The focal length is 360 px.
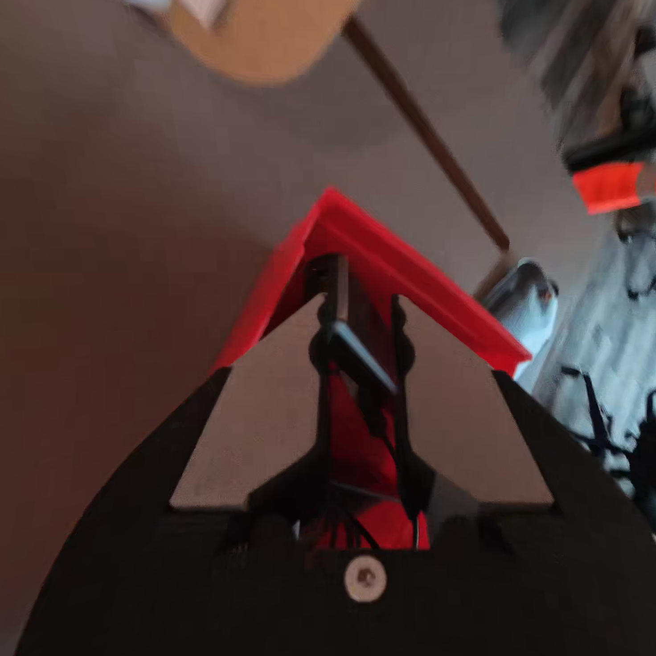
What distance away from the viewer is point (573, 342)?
5.987 feet

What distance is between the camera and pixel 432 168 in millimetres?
350

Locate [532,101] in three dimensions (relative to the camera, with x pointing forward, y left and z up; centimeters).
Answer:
(41.4, -25.1, 27.5)

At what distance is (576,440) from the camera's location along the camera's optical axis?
0.228ft

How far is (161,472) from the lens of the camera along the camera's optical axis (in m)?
0.07

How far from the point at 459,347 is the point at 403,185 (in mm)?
276

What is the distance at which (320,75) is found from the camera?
0.29 metres

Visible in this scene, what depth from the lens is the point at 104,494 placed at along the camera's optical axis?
2.70 inches

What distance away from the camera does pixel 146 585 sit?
5.5 centimetres

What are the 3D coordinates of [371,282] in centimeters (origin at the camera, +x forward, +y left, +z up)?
(25.8, -3.4, 3.3)

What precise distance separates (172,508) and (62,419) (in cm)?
21.3

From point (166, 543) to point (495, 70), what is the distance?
500 mm

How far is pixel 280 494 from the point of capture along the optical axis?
0.07m

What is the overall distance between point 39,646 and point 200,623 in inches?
0.86

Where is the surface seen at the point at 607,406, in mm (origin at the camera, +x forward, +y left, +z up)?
(2023, -1728, -481)

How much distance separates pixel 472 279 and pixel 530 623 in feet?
1.25

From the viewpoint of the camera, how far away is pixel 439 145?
1.154 ft

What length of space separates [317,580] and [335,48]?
0.36 meters
